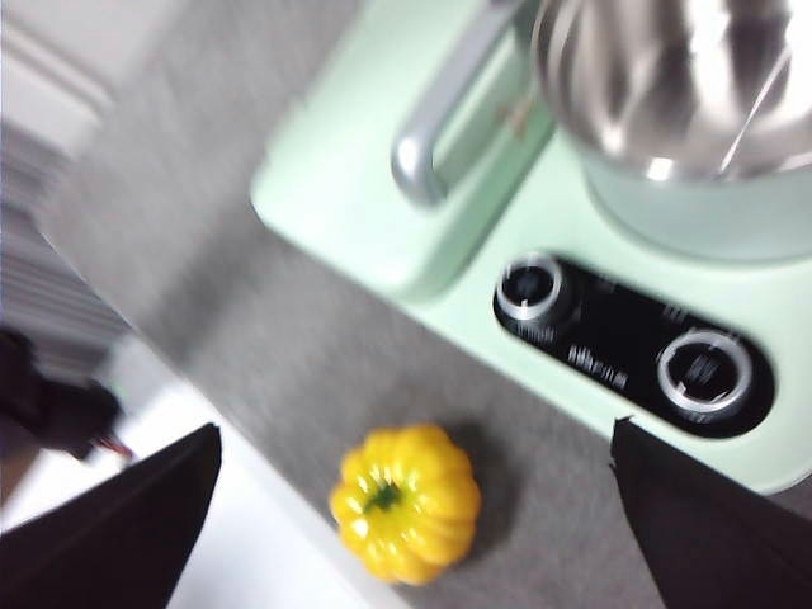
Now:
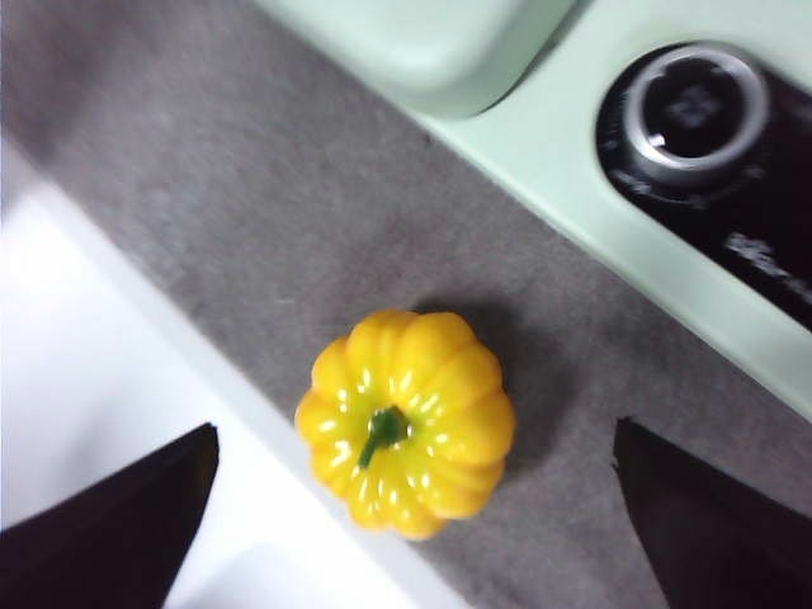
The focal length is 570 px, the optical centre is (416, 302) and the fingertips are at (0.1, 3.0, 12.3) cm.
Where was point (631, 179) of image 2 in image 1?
[515, 329]
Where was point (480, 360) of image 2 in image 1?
[449, 449]
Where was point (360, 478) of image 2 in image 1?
[371, 538]
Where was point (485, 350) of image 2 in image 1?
[454, 445]
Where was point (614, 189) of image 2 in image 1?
[510, 336]
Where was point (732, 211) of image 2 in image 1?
[571, 336]
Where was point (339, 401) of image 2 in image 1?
[358, 484]
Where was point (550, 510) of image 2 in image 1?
[517, 572]
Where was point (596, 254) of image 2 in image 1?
[515, 378]
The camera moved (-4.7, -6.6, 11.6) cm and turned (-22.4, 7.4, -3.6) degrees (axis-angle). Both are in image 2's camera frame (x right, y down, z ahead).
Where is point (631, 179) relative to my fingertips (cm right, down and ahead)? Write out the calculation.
In image 1: (515, 329)
Lens distortion: small
Corrected for the turn = (515, 329) rotated by (22.4, -7.4, 3.6) degrees = (448, 103)
Shift in x = 448 - 631 = -183 px
Pixels from centre = 448 - 416 = 32 px
Depth = (focal length × move right - pixels from centre × move ahead) / shift = (570 × (-4.7) - 32 × 11.6) / (-183) = (-2679 - 371.2) / (-183) = -3050.2 / (-183) = 16.7 cm
Right of the camera = (x - centre x) × depth / focal length = (631 - 416) × 16.7 / 570 = 6.3 cm
Down from the camera = (y - centre y) × depth / focal length = (179 - 302) × 16.7 / 570 = -3.6 cm
Offset = (right, down, depth) - fingertips = (6.3, -3.6, 16.7) - (0.1, 3.0, 12.3) = (6.2, -6.6, 4.4) cm
Between the fingers? no
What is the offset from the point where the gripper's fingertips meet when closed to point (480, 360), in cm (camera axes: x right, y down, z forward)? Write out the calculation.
In image 1: (449, 449)
Lens distortion: small
Corrected for the turn = (449, 449) rotated by (22.4, -7.4, 3.6) degrees = (372, 222)
Shift in y = 222 - 360 = -138 px
Pixels from centre = 222 - 302 = -80 px
Depth = (focal length × move down - pixels from centre × move ahead) / shift = (570 × (-6.6) - (-80) × 11.6) / (-138) = (-3762 - (-928)) / (-138) = -2834 / (-138) = 20.5 cm
Right of the camera = (x - centre x) × depth / focal length = (480 - 416) × 20.5 / 570 = 2.3 cm
Down from the camera = (y - centre y) × depth / focal length = (360 - 302) × 20.5 / 570 = 2.1 cm
Offset = (right, down, depth) - fingertips = (2.3, 2.1, 20.5) - (0.1, 3.0, 12.3) = (2.2, -0.9, 8.2) cm
Between the fingers? no
